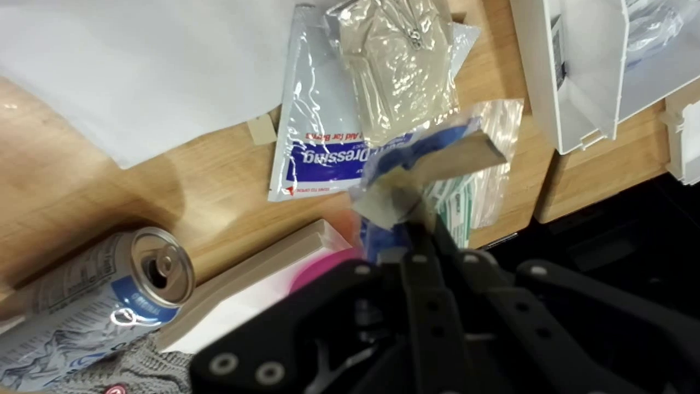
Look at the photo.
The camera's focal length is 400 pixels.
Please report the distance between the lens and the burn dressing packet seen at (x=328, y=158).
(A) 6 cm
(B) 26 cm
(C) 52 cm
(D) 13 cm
(B)
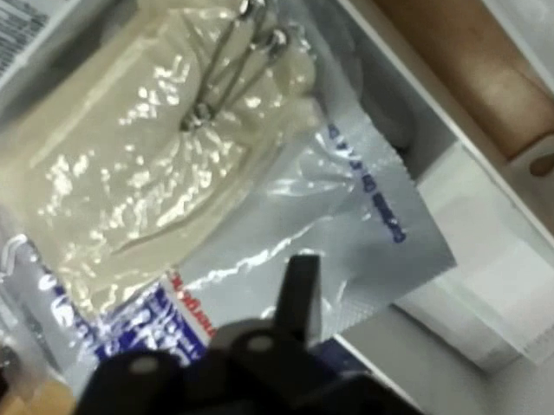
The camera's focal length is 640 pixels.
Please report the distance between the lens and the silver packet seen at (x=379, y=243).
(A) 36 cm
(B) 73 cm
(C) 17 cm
(C)
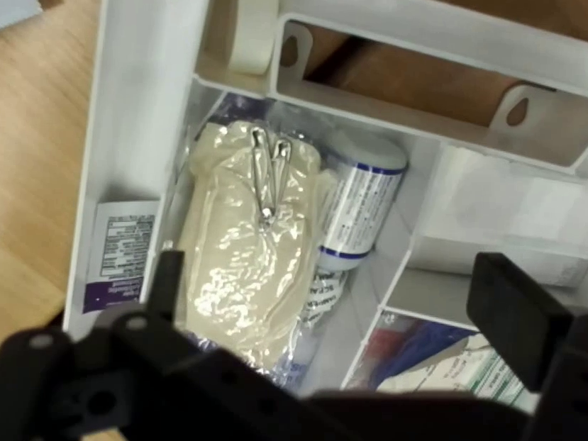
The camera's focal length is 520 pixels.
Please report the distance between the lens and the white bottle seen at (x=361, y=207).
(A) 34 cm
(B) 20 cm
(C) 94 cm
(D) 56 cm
(B)
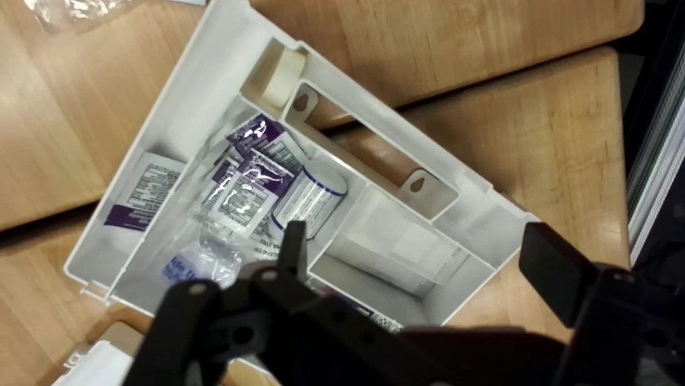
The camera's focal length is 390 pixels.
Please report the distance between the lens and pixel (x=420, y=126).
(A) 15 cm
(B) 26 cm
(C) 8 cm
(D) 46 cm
(B)
